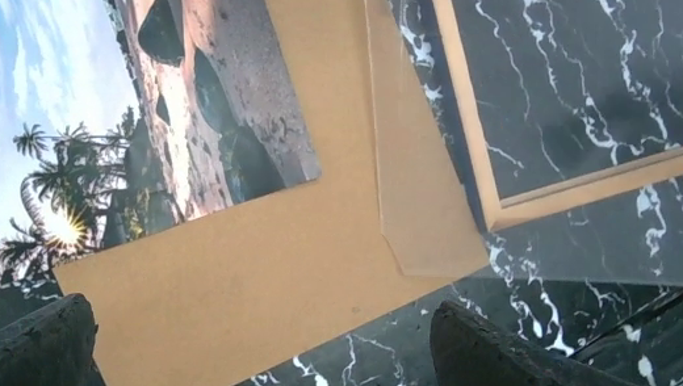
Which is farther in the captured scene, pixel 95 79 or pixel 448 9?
pixel 448 9

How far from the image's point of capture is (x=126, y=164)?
388mm

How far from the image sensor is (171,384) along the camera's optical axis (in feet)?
1.278

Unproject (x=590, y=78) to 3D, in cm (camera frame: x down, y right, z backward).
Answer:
(-9.2, 19.9, -49.6)

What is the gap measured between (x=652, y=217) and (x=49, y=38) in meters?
0.495

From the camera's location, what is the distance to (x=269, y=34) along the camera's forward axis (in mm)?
419

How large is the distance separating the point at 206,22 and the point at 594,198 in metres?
0.334

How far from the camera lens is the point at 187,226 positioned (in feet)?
1.304

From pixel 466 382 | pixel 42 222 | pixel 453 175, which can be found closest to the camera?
pixel 466 382

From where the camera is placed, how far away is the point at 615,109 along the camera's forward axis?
19.74 inches

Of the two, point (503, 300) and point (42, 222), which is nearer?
point (42, 222)

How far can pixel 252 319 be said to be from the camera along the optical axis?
0.408m

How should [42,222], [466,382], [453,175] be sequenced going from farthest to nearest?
1. [453,175]
2. [42,222]
3. [466,382]

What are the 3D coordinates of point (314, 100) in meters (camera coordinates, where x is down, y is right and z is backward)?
(-0.068, -0.021, -0.427)

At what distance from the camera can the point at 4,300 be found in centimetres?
36.5

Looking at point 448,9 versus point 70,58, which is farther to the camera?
point 448,9

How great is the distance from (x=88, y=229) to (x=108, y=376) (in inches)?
4.16

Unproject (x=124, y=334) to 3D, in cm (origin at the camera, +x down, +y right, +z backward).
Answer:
(10.0, -15.5, -38.2)

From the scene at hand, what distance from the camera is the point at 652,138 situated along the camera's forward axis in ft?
1.674

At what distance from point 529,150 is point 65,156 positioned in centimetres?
35.5

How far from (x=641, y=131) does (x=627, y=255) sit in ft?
0.338

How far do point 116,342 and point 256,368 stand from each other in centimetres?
10.4

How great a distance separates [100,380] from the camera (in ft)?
1.244
